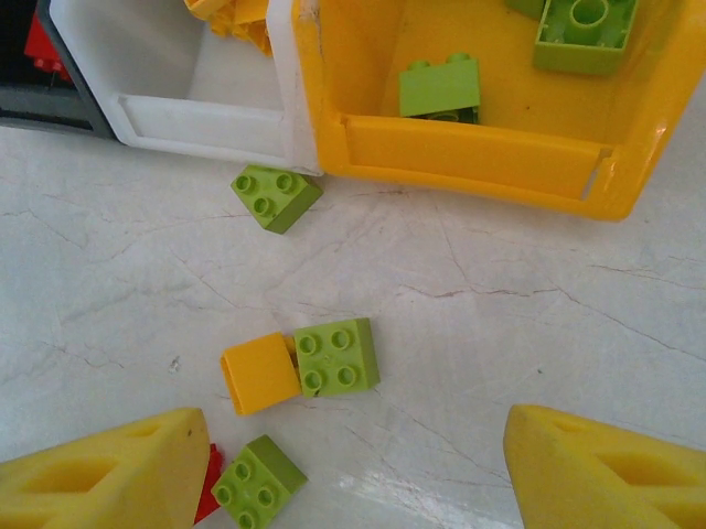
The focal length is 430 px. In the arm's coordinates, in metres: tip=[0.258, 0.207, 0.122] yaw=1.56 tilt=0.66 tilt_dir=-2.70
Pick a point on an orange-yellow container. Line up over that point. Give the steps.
Orange-yellow container: at (565, 142)
Spot straight below the gripper: (432, 372)
Offset right in the picture: about 0.054 m
Offset up in the picture: about 0.082 m
Picture right, in the arm's axes = (cos(yaw), sin(yaw)) = (cos(1.56), sin(1.56)) = (0.011, 1.000)
Picture up, in the arm's axes = (-sin(yaw), cos(yaw)) = (-1.000, 0.011)
Move = offset right * picture right + offset up * picture up = 0.054 * (0.011, 1.000) + 0.082 * (-1.000, 0.011) = (-0.081, 0.055) m
Target = tip + move = (0.258, 0.207) + (-0.081, 0.055) = (0.177, 0.262) m
Distance to move = sqrt((-0.081)^2 + 0.055^2) = 0.098 m
Lined up to begin with (within 0.02 m)? 0.098 >= 0.02, so no
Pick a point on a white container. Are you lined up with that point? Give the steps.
White container: at (174, 87)
Spot straight below the gripper: (432, 372)
Offset right in the picture: about -0.136 m
Offset up in the picture: about 0.155 m
Picture right, in the arm's axes = (cos(yaw), sin(yaw)) = (cos(1.56), sin(1.56)) = (0.011, 1.000)
Picture up, in the arm's axes = (-sin(yaw), cos(yaw)) = (-1.000, 0.011)
Move = offset right * picture right + offset up * picture up = -0.136 * (0.011, 1.000) + 0.155 * (-1.000, 0.011) = (-0.156, -0.134) m
Target = tip + move = (0.258, 0.207) + (-0.156, -0.134) = (0.102, 0.073) m
Distance to move = sqrt((-0.156)^2 + (-0.134)^2) = 0.206 m
Lined up (within 0.02 m)? 0.206 >= 0.02, so no
